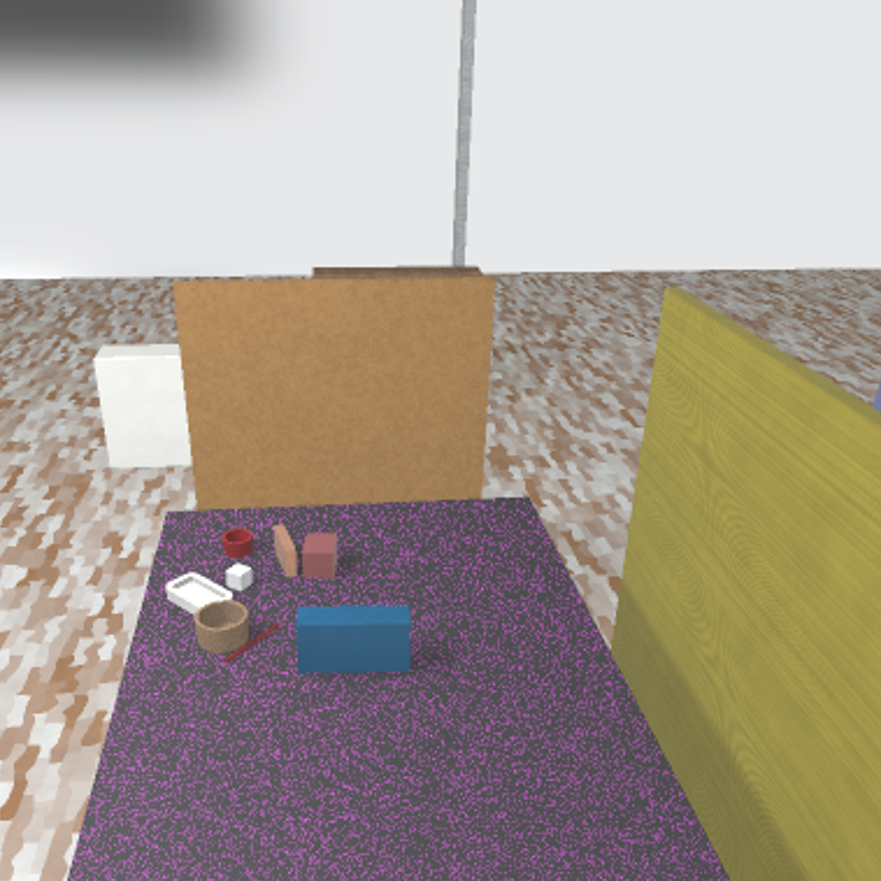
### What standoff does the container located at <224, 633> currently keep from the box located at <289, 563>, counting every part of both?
roughly 4 in

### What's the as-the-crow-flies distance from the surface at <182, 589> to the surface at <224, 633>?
roughly 5 in

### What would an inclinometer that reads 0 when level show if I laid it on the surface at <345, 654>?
roughly 90°

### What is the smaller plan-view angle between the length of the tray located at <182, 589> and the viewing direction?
roughly 54°

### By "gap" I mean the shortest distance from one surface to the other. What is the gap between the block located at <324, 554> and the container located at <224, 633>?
roughly 4 in

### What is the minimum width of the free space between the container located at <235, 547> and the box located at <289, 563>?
roughly 1 in

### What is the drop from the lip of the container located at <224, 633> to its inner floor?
roughly 1 in

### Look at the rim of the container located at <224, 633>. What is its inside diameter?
roughly 2 in

